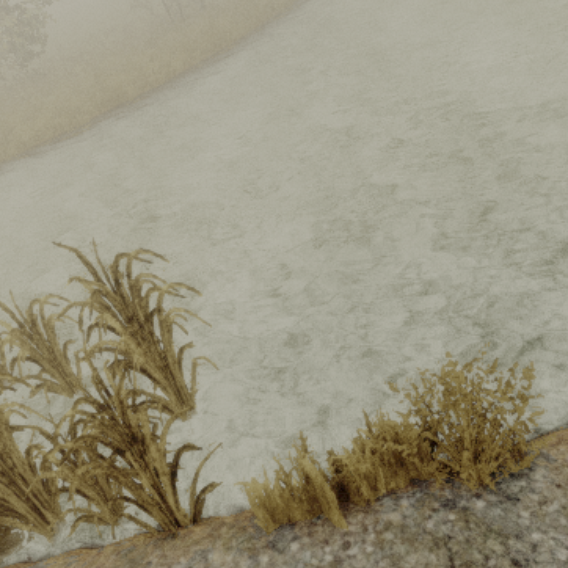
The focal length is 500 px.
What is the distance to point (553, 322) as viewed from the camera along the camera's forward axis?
14.8ft

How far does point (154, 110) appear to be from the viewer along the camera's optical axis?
13461 mm

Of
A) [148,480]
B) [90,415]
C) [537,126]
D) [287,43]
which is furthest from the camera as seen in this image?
[287,43]

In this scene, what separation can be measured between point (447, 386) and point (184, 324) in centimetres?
366

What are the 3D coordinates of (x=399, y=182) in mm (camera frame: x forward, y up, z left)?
(7211, 1344, -1543)

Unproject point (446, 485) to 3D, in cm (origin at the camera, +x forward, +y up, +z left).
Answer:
(278, -114, -90)

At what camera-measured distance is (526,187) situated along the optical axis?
6344mm

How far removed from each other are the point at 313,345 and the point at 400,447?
2.25 m

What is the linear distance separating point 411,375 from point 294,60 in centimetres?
1148

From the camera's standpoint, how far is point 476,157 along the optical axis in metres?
7.24

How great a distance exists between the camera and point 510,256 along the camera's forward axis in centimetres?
538

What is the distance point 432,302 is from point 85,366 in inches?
152

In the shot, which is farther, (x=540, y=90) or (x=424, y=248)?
(x=540, y=90)

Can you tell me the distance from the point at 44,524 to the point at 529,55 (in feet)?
34.6

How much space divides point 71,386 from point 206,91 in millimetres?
10573

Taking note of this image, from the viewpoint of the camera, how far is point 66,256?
804 cm

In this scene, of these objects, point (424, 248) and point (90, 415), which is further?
point (424, 248)

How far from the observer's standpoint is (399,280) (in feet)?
18.0

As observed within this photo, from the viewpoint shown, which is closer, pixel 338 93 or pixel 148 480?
pixel 148 480

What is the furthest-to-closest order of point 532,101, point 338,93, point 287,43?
point 287,43 → point 338,93 → point 532,101

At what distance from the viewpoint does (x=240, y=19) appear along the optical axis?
1885 centimetres

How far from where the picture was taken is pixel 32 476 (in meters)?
3.45

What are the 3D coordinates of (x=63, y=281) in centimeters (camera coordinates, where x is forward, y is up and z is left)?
(740, 1, 336)
